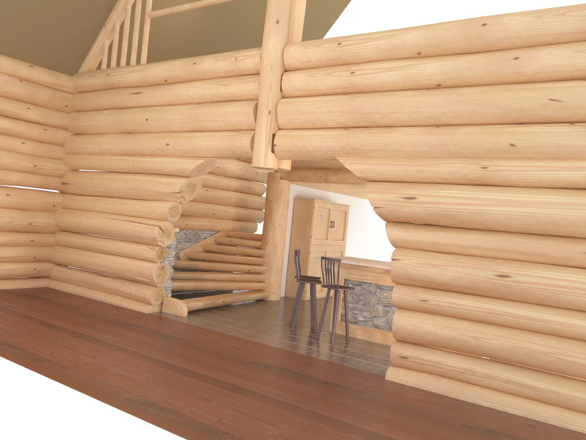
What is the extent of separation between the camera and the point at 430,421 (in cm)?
500

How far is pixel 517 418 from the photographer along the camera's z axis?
17.5 ft

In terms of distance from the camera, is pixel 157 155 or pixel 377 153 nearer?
pixel 377 153

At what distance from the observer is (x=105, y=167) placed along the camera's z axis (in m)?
9.87

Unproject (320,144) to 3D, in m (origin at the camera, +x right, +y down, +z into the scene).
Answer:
(0.39, -1.05, 7.09)

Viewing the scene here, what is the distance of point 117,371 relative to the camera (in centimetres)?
561

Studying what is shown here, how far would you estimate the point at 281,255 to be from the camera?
38.3 feet

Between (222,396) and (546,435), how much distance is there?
126 inches

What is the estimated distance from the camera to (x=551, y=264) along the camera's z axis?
5556 mm

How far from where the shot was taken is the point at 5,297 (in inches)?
355

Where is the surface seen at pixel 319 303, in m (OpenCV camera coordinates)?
(0.61, 1.93, 11.67)

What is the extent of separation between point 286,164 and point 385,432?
14.6 ft

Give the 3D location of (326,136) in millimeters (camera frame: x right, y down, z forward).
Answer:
(465, -1157, 7055)

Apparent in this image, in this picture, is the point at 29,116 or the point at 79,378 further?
the point at 29,116

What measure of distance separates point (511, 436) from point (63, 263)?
878cm

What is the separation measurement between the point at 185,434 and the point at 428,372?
3.19 meters

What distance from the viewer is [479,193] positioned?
5.86m

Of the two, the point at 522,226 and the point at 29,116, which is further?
the point at 29,116

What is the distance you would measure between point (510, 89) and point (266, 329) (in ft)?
16.9

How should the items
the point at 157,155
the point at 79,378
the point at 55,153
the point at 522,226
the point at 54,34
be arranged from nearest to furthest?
1. the point at 79,378
2. the point at 522,226
3. the point at 157,155
4. the point at 54,34
5. the point at 55,153

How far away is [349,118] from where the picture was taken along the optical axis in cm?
692

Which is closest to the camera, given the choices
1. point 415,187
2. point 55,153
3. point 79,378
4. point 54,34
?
point 79,378

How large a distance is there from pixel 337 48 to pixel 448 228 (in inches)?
115
